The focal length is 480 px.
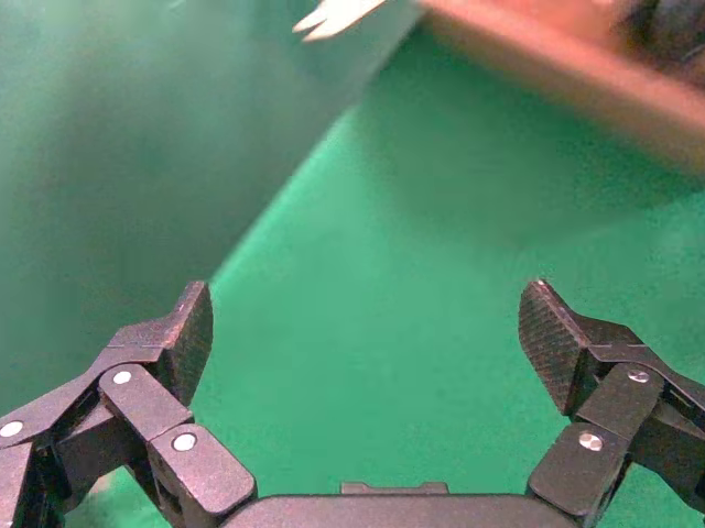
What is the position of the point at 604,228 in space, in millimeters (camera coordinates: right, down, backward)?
(131, -19, -253)

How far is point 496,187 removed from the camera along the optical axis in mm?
278

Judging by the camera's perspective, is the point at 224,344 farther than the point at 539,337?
Yes

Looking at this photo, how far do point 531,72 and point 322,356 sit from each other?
0.205 metres

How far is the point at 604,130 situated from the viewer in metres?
0.259

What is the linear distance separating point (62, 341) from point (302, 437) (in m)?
0.270

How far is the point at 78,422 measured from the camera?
96 millimetres

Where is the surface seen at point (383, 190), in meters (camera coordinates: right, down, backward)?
(0.020, -0.047, -0.307)

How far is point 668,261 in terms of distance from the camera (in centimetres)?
24.0

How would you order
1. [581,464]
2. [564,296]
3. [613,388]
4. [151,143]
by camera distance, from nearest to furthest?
[581,464], [613,388], [564,296], [151,143]

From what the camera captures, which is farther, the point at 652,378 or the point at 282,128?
the point at 282,128

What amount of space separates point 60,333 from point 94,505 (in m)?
0.157

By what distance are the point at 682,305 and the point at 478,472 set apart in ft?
0.439

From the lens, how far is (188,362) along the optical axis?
0.129 metres

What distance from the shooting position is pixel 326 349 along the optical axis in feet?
1.018

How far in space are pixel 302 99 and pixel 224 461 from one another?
1.017 ft

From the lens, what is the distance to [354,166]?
31.9 centimetres

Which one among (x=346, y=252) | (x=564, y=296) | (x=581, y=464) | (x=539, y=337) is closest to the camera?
(x=581, y=464)

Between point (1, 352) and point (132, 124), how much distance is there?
0.274m

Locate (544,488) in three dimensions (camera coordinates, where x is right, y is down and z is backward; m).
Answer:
(0.030, 0.035, -0.075)

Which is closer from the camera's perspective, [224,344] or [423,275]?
[423,275]

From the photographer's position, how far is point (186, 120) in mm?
399

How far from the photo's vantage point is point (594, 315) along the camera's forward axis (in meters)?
0.250
